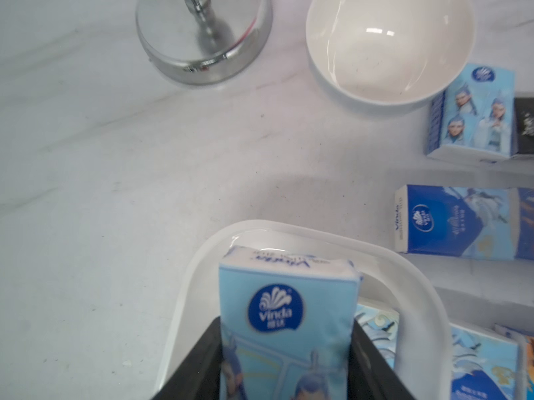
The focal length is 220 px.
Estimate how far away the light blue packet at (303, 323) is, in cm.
7.1
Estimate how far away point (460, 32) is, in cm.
19.5
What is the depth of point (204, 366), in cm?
6.8
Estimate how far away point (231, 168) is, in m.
0.222
